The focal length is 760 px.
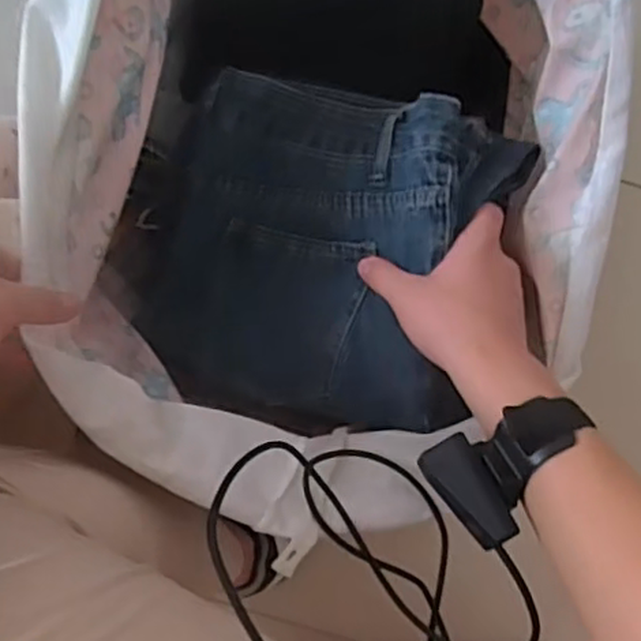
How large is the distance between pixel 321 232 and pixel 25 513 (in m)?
0.301

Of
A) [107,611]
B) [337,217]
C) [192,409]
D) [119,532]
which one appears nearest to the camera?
[107,611]

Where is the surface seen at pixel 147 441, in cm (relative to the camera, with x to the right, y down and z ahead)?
(-11.6, 8.1, 50.8)

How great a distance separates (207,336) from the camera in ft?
2.088

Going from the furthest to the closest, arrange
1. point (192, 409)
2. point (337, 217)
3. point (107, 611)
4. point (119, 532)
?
point (337, 217) > point (192, 409) > point (119, 532) > point (107, 611)

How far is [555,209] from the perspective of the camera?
564mm

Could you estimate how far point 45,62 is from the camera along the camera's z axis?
491mm

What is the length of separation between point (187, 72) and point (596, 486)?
504mm

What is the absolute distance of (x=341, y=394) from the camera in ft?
1.846

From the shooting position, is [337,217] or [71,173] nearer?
[71,173]

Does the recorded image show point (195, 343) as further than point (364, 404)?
Yes

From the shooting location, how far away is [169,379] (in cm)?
61.2

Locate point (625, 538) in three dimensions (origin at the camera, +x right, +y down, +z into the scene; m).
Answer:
(0.162, 0.115, 0.397)

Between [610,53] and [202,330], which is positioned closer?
[610,53]

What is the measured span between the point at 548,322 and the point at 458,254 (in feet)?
0.302

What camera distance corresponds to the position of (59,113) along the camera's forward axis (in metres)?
0.499

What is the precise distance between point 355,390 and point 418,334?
0.079 meters

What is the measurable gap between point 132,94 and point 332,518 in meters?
0.332

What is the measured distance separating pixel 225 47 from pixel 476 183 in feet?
0.950

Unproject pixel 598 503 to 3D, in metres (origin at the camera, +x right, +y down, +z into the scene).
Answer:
(0.152, 0.101, 0.412)

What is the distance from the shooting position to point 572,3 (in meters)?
0.571

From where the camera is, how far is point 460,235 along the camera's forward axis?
53.8 centimetres

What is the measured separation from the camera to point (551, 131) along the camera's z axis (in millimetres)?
593
